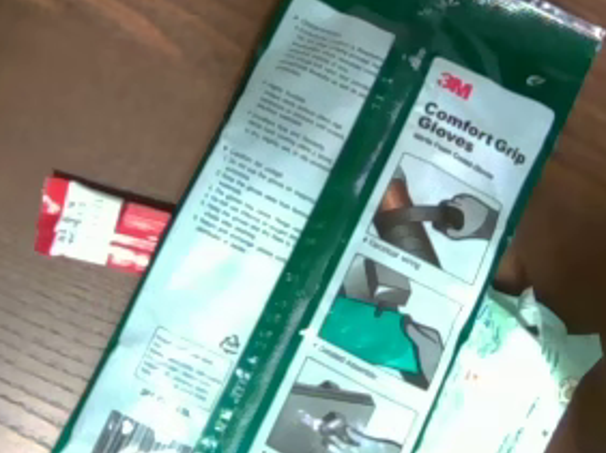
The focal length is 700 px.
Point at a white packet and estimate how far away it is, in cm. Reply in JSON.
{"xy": [523, 363], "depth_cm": 29.4}
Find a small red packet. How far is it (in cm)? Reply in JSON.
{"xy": [104, 226], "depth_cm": 30.4}
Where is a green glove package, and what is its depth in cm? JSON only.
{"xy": [261, 396], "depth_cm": 28.4}
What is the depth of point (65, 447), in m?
0.28
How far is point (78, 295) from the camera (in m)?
0.30
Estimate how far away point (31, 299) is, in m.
0.30
